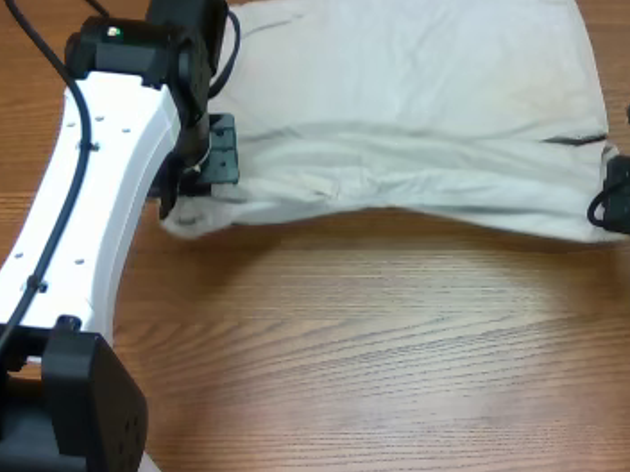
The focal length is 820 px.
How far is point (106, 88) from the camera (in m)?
0.520
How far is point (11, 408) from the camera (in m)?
0.463
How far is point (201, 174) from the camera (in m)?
0.711
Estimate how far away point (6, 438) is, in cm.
45.6
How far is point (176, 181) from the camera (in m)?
0.705
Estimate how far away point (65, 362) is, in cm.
41.6
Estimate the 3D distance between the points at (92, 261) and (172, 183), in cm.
25.4
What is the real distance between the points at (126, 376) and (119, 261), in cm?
7.0
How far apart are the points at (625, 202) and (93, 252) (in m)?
0.460
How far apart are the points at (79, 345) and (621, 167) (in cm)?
49.2
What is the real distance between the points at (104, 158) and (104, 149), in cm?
0.6
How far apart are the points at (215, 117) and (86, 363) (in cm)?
35.3
